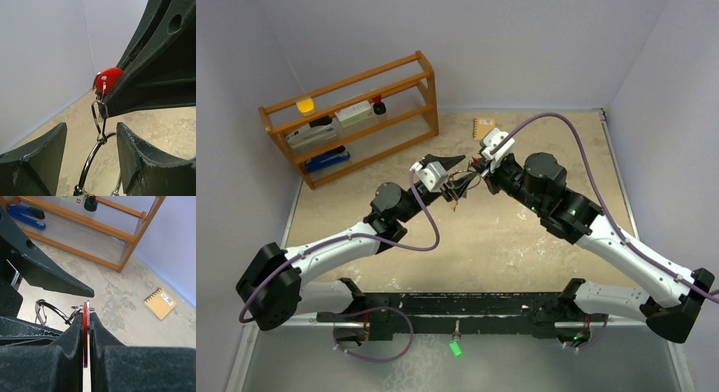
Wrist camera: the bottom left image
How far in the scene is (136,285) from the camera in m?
0.63

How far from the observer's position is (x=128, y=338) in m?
0.52

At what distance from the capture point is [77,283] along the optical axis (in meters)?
0.17

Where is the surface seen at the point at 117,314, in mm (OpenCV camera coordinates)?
(61, 64, 548)

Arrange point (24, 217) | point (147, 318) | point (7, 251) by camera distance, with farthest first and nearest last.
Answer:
point (24, 217) > point (147, 318) > point (7, 251)

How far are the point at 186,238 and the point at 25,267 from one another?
57.0cm

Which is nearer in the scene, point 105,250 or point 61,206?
point 61,206

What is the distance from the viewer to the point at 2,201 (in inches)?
22.87

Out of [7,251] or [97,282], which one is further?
[97,282]

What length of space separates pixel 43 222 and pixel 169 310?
555 millimetres

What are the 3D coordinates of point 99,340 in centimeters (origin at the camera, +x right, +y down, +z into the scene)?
(0.0, 2.3, 8.4)

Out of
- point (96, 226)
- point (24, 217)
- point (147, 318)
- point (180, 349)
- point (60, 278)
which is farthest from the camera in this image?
point (24, 217)

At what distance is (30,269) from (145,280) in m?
0.55

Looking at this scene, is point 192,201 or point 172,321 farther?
point 172,321

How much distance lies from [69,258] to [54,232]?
0.13 metres

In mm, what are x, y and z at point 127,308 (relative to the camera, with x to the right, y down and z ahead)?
(96, 48, 568)

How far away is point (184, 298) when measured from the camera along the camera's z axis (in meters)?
0.67

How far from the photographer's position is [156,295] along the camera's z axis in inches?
24.24

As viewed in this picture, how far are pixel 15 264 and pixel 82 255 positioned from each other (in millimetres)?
471

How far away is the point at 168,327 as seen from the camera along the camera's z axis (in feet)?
1.88

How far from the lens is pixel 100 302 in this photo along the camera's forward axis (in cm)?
55.4

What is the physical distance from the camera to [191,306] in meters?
0.65
